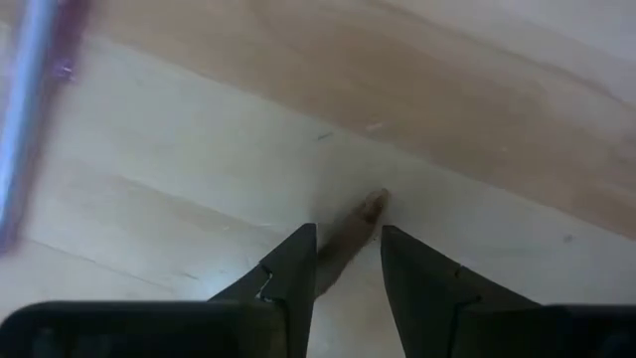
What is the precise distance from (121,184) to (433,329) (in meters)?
0.112

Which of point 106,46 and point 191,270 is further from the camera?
point 191,270

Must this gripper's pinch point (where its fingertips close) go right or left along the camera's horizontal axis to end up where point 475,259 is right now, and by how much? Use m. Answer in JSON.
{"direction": "right", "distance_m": 0.044}

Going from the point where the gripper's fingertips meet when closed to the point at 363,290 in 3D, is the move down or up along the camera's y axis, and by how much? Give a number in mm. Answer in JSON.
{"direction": "down", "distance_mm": 23}

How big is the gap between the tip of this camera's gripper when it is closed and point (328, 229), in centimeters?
0.9

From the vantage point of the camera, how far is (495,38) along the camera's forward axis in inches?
3.31

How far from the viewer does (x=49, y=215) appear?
0.127m

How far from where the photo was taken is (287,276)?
0.068m

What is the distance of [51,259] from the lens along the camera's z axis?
0.137 metres

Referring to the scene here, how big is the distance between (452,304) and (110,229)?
4.97 inches

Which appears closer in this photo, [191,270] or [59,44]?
[59,44]

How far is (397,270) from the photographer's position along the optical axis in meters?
0.089

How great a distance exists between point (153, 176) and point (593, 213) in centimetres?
14.6

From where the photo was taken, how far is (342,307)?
0.129m

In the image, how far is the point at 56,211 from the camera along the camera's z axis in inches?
4.95

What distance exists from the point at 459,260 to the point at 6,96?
16.4 cm

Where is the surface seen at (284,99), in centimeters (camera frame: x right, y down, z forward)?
(-1.1, -2.5, 9.7)

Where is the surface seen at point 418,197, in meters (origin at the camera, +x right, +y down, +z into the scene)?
(0.032, 0.005, 0.105)

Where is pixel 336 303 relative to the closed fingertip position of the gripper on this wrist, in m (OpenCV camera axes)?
(-0.004, 0.030, 0.019)

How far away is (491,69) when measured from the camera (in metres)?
0.087

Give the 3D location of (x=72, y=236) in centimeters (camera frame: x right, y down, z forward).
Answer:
(-10.1, 2.2, 13.0)

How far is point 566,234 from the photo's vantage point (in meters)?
0.105

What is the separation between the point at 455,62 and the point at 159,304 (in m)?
0.088

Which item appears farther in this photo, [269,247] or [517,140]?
[269,247]

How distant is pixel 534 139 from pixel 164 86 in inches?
4.42
